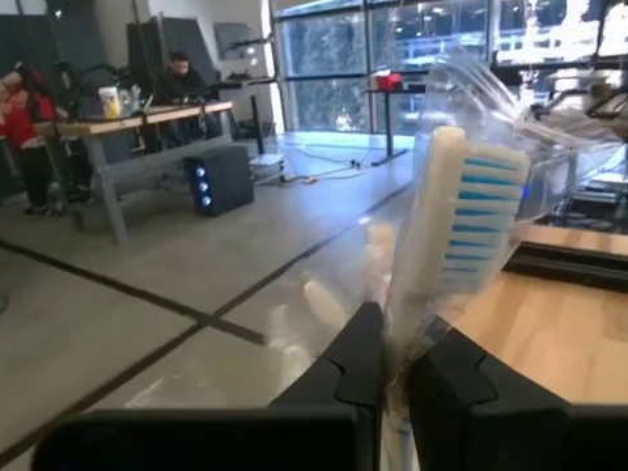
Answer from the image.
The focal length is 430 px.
What's the camera depth reading for point [506, 387]? 6.0 cm
What's the camera depth reading for point [325, 226]? 295.0 cm
What's the camera depth reading for point [420, 448]? 8.0 cm
What's the camera depth reading for the wrapped toothbrush @ [457, 223]? 7.3 cm
What's the camera depth reading for point [254, 344]? 184.6 cm
